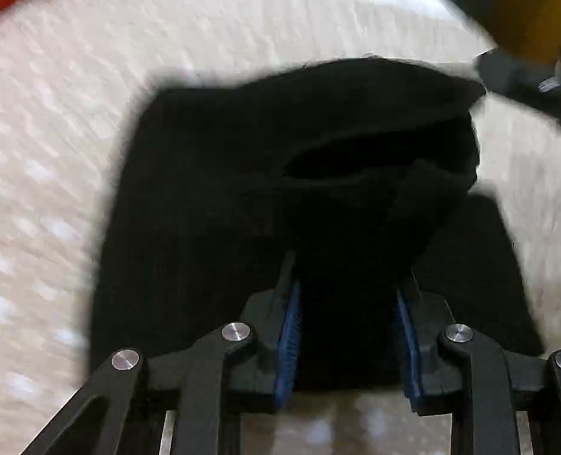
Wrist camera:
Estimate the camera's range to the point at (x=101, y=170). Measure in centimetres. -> 23.1
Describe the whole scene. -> A folded black fabric item, possibly a garment, lies on a pale beige surface with lighter spots. Dark gripper fingers with silver screws and blue inner edges reach in from the bottom, and a blurry grey object shows at the upper right.
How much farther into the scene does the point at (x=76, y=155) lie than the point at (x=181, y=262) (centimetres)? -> 4.8
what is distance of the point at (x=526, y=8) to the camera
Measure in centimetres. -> 199.6
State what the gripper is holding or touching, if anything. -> The gripper's fingers appear to be touching the black fabric, though whether they have a firm grip on it isn't clear.
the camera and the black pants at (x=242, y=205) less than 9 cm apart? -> no
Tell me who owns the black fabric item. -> Can't tell from the photo.
